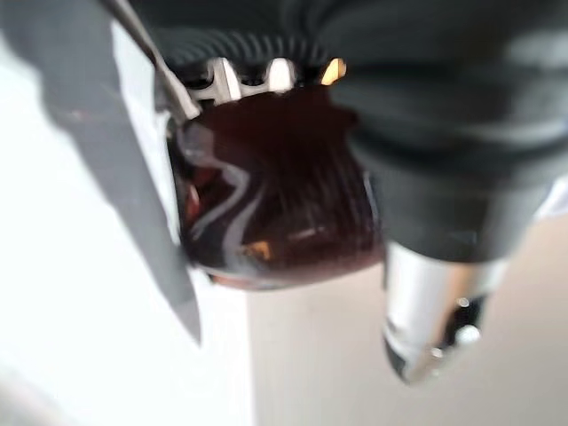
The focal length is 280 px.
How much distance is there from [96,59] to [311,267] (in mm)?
100

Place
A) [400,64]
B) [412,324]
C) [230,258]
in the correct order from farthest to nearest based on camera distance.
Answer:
[230,258] > [412,324] > [400,64]

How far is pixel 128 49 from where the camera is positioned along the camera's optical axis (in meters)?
0.104

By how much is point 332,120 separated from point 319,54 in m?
0.026

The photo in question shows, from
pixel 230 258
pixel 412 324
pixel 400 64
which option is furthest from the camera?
pixel 230 258

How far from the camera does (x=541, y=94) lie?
4.6cm

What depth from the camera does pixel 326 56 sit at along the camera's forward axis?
7.4 cm

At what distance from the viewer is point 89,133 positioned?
0.251 ft

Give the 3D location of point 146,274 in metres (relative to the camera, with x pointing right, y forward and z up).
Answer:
(-0.053, 0.104, -0.018)

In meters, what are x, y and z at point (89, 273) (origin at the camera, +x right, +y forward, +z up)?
(-0.053, 0.074, -0.012)

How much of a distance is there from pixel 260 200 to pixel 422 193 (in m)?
0.059

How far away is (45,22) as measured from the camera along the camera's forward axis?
63 millimetres

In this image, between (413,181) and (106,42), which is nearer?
(413,181)

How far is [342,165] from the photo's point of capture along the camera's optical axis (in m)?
0.099

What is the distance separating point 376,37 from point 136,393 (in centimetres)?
11.9

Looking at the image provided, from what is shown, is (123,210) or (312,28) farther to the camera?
(123,210)

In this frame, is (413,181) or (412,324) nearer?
(413,181)

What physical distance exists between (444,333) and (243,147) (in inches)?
3.67

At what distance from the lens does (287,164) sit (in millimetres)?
102

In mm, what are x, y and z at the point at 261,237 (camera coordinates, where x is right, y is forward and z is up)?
(-11, 112, -4)

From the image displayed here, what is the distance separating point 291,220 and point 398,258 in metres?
0.042

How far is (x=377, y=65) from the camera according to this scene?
0.055m

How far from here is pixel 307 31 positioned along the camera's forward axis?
0.063 metres
